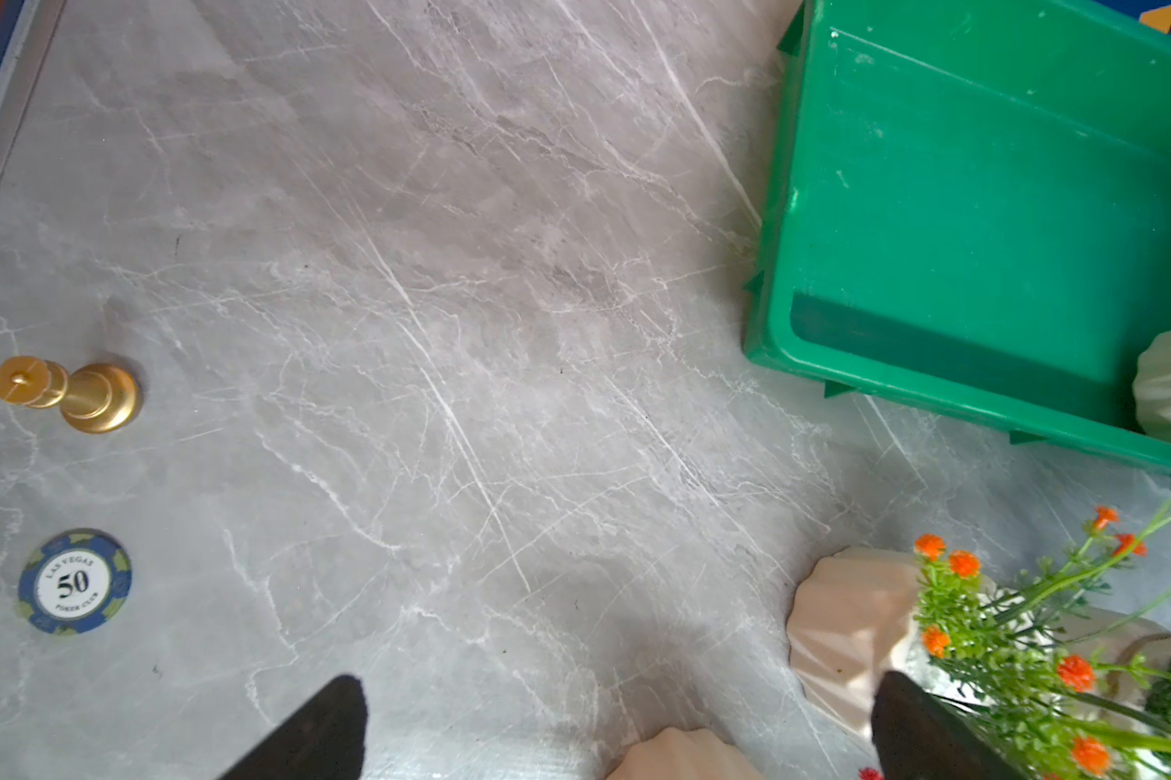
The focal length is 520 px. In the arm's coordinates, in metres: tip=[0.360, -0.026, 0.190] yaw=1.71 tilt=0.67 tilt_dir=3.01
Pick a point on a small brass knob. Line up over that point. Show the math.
Small brass knob: pixel (96, 396)
Going straight down, the gripper lands at: (553, 576)
Offset right in the image ≈ -0.194 m
Offset up in the image ≈ 0.078 m
Image right, in the arm's axes = (cos(yaw), sin(yaw)) = (cos(1.71), sin(1.71)) = (-0.139, 0.990)
Image up, in the arm's axes = (-sin(yaw), cos(yaw)) = (-0.990, -0.139)
Move = offset right × image right + offset up × image up = -0.194 × (-0.139, 0.990) + 0.078 × (-0.990, -0.139) = (-0.050, -0.203) m
Goal = tip + move = (0.360, -0.026) + (-0.050, -0.203) = (0.310, -0.229) m
Distance to move = √((-0.050)² + (-0.203)²) = 0.209 m
Lined up before the move (within 0.02 m)? 0.209 ≥ 0.02, so no
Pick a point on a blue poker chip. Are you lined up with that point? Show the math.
Blue poker chip: pixel (75, 577)
Going straight down, the gripper lands at: (553, 576)
Offset right in the image ≈ -0.204 m
Offset up in the image ≈ 0.006 m
Image right, in the arm's axes = (cos(yaw), sin(yaw)) = (cos(1.71), sin(1.71)) = (-0.139, 0.990)
Image up, in the arm's axes = (-sin(yaw), cos(yaw)) = (-0.990, -0.139)
Move = offset right × image right + offset up × image up = -0.204 × (-0.139, 0.990) + 0.006 × (-0.990, -0.139) = (0.022, -0.203) m
Goal = tip + move = (0.360, -0.026) + (0.022, -0.203) = (0.382, -0.229) m
Distance to move = √(0.022² + (-0.203)²) = 0.204 m
Lined up (within 0.02 m)? 0.204 ≥ 0.02, so no
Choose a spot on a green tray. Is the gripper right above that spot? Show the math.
Green tray: pixel (1046, 188)
Going straight down, the gripper lands at: (553, 576)
Offset right in the image ≈ 0.331 m
Offset up in the image ≈ 0.230 m
Image right, in the arm's axes = (cos(yaw), sin(yaw)) = (cos(1.71), sin(1.71)) = (-0.139, 0.990)
Image up, in the arm's axes = (-sin(yaw), cos(yaw)) = (-0.990, -0.139)
Move = offset right × image right + offset up × image up = 0.331 × (-0.139, 0.990) + 0.230 × (-0.990, -0.139) = (-0.274, 0.296) m
Goal = tip + move = (0.360, -0.026) + (-0.274, 0.296) = (0.086, 0.270) m
Distance to move = √((-0.274)² + 0.296²) = 0.403 m
Lined up (within 0.02 m)? 0.403 ≥ 0.02, so no
